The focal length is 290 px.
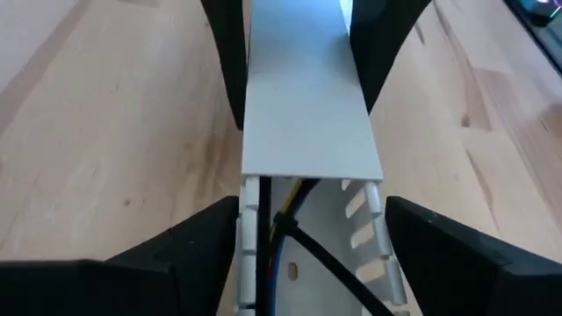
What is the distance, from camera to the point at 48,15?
0.594 ft

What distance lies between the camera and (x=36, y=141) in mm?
136

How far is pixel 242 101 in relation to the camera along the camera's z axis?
121 mm

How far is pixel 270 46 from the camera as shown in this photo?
125 millimetres

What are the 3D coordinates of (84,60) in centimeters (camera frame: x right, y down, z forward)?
(-11.8, -6.0, 16.7)

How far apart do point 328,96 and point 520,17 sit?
343 millimetres

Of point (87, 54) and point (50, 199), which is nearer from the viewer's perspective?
point (50, 199)

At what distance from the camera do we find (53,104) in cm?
14.8

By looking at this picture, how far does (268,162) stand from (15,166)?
121 millimetres

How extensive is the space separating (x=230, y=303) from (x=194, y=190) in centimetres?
5.3

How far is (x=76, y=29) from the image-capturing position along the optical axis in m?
0.18

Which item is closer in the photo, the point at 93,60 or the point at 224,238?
the point at 224,238

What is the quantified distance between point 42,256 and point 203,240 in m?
0.09

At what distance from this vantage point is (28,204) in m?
0.12

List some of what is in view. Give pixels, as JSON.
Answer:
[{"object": "cables", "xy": [290, 223]}]

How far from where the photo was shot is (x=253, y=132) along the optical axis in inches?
3.97

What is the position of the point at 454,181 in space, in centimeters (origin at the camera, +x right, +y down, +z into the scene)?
(10.3, 1.2, 17.1)
